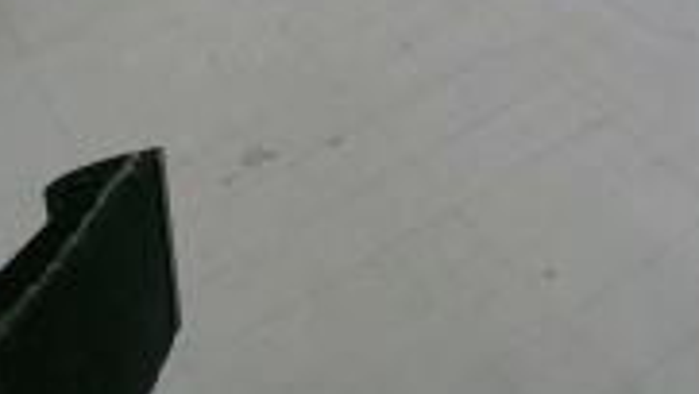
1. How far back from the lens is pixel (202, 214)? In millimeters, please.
approximately 213 mm
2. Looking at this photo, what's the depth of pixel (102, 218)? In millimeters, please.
approximately 85 mm
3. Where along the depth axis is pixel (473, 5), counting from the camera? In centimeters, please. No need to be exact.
approximately 25 cm
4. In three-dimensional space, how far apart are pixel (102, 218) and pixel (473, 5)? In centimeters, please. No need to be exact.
approximately 19 cm
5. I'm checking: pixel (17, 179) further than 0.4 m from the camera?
nope
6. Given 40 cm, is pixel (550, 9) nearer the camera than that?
yep
